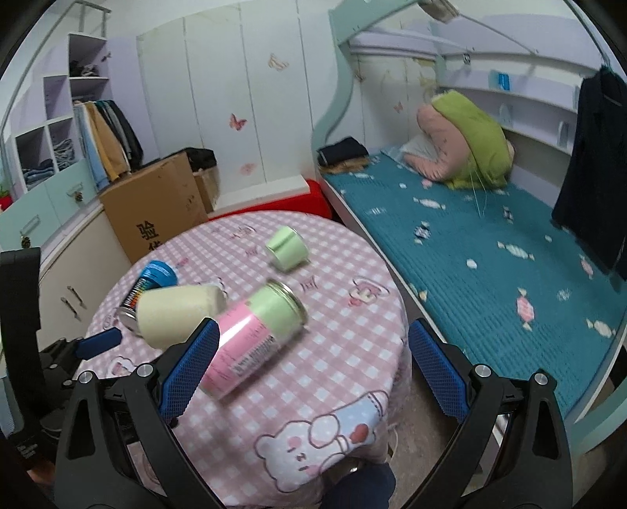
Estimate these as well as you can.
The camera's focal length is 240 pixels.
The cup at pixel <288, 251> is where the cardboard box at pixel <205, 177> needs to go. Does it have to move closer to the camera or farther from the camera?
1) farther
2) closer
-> 2
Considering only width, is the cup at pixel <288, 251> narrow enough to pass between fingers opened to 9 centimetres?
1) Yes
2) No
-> 1
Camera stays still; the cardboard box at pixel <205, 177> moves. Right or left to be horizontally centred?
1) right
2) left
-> 1
